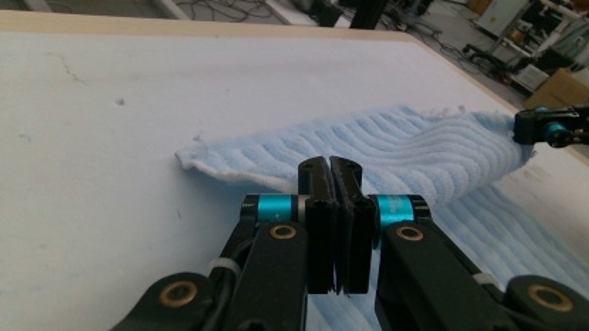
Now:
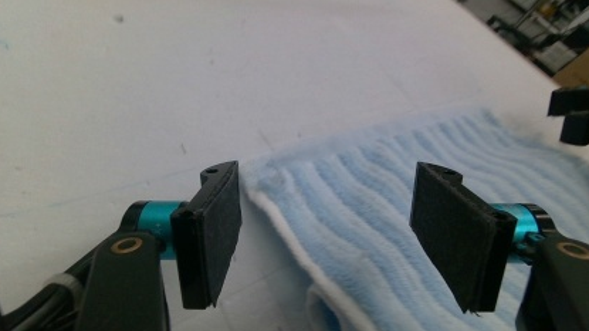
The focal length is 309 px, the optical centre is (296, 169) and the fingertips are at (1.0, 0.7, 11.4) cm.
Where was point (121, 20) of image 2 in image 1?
[122, 103]
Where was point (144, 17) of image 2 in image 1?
[141, 98]
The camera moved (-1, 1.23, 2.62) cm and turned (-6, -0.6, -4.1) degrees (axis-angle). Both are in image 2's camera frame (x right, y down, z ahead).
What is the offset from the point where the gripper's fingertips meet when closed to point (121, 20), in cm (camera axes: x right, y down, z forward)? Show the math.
Match in image 1: (122, 103)
Lens distortion: small
Corrected for the turn = (122, 103) rotated by (6, 0.6, 4.1) degrees = (127, 56)
Disparity in y = 56 - 20 = 36 px
Pixels from centre = 56 - 169 = -113 px
Depth = (focal length × move down - pixels from centre × move ahead) / disparity = (309 × 1.23 - (-113) × 2.62) / 36 = (380.07 - (-296.06)) / 36 = 676.13 / 36 = 18.8 cm
Right of the camera ≈ -10.8 cm
Down from the camera ≈ -9.1 cm
From the fingertips = (right, down, depth) - fingertips = (-10.8, -9.1, 18.8) - (1.0, 0.7, 11.4) = (-11.8, -9.8, 7.4) cm
Is that point where the fingertips would close? no
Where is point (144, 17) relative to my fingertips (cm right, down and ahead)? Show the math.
Match in image 1: (141, 98)
Lens distortion: small
Corrected for the turn = (141, 98) rotated by (6, 0.6, 4.1) degrees = (147, 52)
Disparity in y = 52 - 17 = 35 px
Pixels from centre = 52 - 169 = -117 px
Depth = (focal length × move down - pixels from centre × move ahead) / disparity = (309 × 1.23 - (-117) × 2.62) / 35 = (380.07 - (-306.54)) / 35 = 686.61 / 35 = 19.6 cm
Right of the camera ≈ -9.8 cm
Down from the camera ≈ -9.7 cm
From the fingertips = (right, down, depth) - fingertips = (-9.8, -9.7, 19.6) - (1.0, 0.7, 11.4) = (-10.8, -10.4, 8.2) cm
Is that point where the fingertips would close? no
